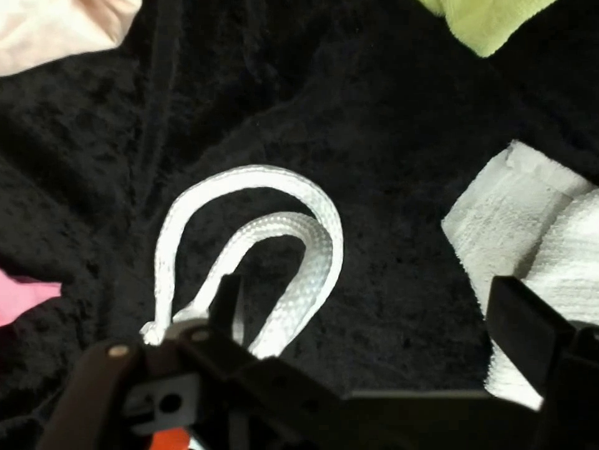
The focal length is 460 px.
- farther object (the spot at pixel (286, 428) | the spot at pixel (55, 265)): the spot at pixel (55, 265)
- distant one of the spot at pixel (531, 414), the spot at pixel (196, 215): the spot at pixel (196, 215)
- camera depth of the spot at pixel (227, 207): 11.6 inches
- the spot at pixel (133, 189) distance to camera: 11.5 inches
